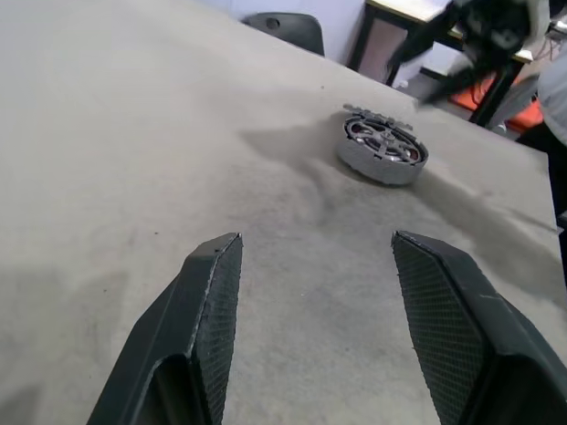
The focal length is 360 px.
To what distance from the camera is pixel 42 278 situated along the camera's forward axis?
7.17 inches

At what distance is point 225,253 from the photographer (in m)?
0.09

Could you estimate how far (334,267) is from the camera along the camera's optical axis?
22.7 cm

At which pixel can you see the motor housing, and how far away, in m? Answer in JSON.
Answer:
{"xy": [382, 150], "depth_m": 0.320}

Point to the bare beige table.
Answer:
[131,129]

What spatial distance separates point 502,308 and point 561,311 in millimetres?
255

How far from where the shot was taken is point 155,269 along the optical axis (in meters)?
0.20

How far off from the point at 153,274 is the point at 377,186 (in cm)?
21.1

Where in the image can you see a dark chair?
(288,28)

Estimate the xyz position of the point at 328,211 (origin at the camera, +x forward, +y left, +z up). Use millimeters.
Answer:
(279, -34, 1)

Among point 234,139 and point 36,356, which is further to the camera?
point 234,139

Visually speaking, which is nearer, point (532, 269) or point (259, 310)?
point (259, 310)

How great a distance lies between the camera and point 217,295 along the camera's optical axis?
7.6 cm

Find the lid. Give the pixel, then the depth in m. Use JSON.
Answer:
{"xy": [372, 114], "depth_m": 0.378}

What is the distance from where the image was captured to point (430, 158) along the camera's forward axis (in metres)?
0.40

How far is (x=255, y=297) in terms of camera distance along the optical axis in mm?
196

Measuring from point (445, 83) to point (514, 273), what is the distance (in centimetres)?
17.2

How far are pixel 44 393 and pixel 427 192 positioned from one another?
31.7 cm

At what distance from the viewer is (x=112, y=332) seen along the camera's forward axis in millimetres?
168

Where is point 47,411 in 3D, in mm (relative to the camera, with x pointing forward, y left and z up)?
(138, 91, -77)

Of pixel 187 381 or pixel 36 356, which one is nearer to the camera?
pixel 187 381
